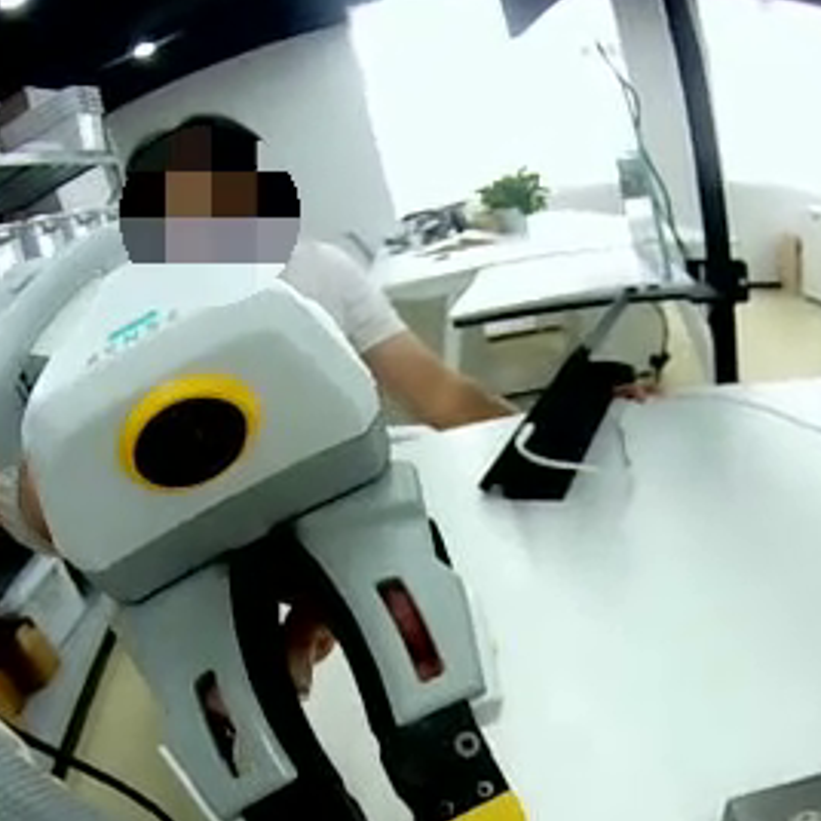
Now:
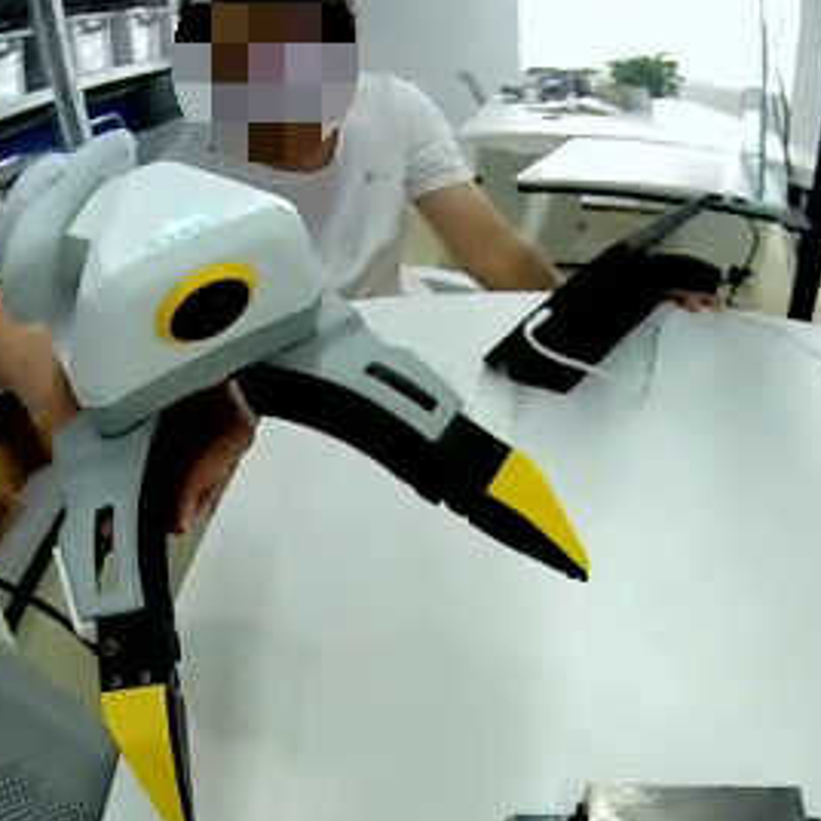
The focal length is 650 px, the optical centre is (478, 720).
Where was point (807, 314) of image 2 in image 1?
[732, 375]
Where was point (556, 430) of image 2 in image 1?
[566, 533]
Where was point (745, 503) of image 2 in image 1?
[752, 549]
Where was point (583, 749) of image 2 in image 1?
[695, 785]
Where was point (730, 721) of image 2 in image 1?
[810, 729]
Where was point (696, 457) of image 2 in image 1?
[696, 523]
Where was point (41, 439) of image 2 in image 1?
[31, 663]
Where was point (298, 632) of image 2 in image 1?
hidden
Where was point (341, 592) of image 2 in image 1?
hidden
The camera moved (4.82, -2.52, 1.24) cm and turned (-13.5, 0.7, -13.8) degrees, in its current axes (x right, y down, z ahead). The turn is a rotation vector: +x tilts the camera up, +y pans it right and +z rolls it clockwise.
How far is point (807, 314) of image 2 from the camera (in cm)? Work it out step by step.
Same point in image 1: (732, 375)
Lens distortion: too large to triangulate
Depth by eye ~ 63.6 cm
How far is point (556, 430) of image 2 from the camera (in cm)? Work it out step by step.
Same point in image 1: (566, 533)
Lens distortion: too large to triangulate
Depth by eye ~ 38.8 cm
